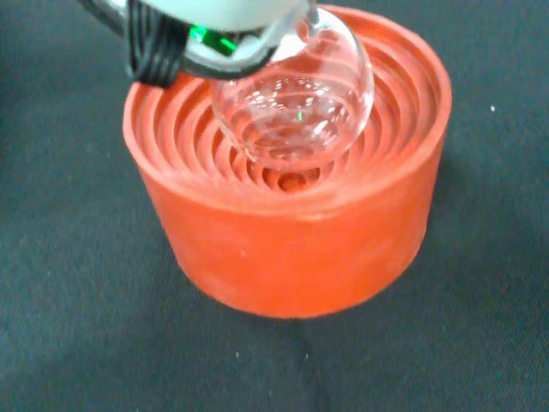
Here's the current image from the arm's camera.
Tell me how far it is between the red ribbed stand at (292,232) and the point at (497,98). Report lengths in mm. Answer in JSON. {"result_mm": 135}
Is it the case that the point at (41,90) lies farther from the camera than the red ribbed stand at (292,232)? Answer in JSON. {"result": true}
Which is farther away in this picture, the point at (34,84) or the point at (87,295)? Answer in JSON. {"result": "point at (34,84)"}
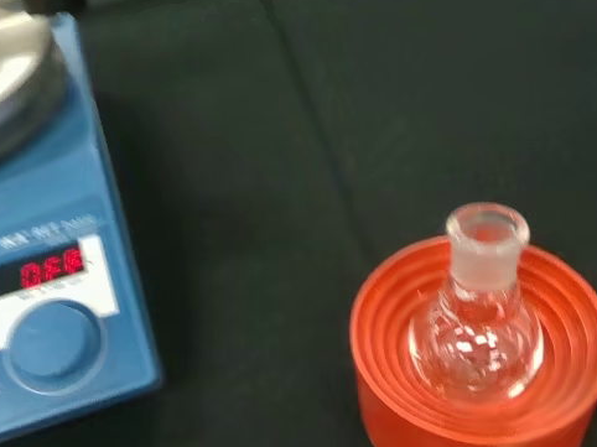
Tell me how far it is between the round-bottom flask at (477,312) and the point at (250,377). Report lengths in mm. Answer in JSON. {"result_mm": 114}
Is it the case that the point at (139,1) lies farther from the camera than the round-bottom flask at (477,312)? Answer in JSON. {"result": true}
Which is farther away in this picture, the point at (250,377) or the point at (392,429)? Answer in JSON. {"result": "point at (250,377)"}
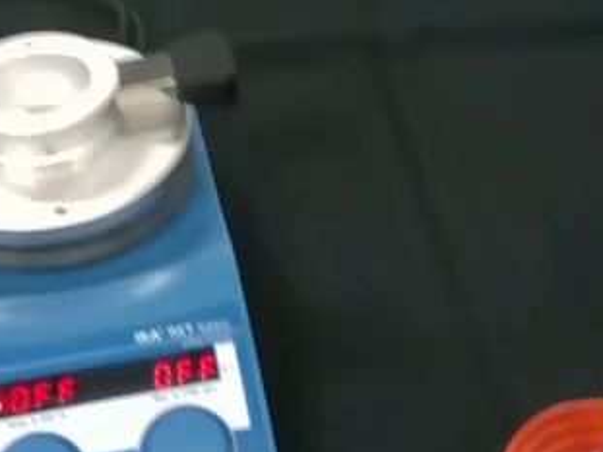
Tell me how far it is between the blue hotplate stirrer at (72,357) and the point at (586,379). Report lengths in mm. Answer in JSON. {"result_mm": 241}
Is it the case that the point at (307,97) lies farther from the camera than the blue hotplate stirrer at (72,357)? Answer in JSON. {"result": true}
